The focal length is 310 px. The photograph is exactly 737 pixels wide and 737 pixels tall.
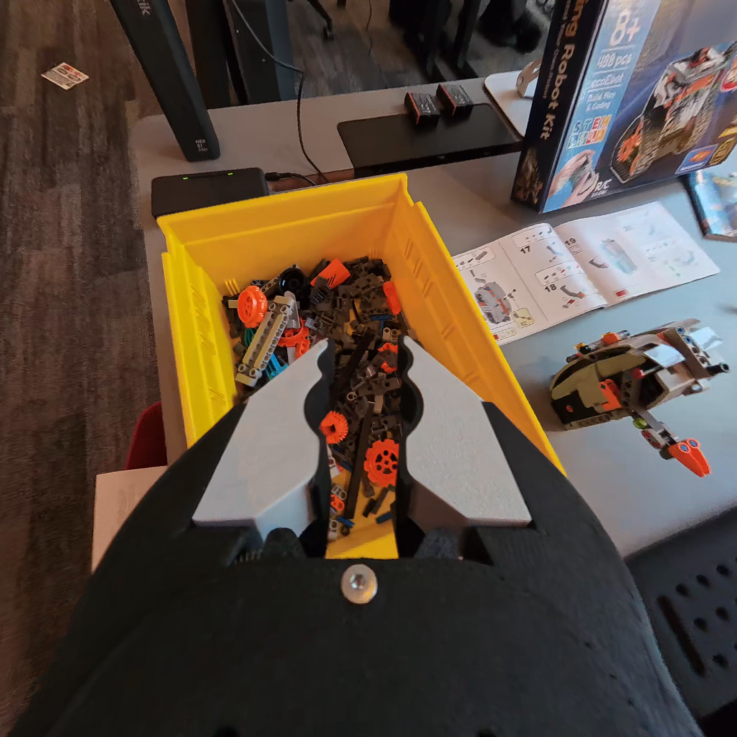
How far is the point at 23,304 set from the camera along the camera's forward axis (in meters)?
1.069

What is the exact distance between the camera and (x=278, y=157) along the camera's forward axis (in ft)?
1.373

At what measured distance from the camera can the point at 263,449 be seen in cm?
7.9

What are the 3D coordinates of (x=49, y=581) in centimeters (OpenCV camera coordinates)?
(-82.8, 55.3, 80.3)

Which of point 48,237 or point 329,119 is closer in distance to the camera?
point 329,119

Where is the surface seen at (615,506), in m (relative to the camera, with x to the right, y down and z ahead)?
(0.231, 0.129, 0.289)

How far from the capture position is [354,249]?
1.098ft

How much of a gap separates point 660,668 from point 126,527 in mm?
93

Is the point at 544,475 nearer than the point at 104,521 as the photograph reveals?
Yes

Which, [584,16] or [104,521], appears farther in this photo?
[104,521]

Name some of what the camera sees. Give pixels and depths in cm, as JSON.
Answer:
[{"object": "yellow bin", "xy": [279, 199], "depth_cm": 26.0}, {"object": "orange gear", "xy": [382, 462], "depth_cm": 27.1}]

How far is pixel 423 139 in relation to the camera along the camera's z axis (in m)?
0.452

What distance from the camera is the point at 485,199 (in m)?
0.419

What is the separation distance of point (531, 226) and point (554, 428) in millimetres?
268

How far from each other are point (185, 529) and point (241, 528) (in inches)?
0.43

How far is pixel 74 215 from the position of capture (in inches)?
47.93

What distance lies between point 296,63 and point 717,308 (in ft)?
7.130

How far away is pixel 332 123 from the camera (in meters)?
0.451
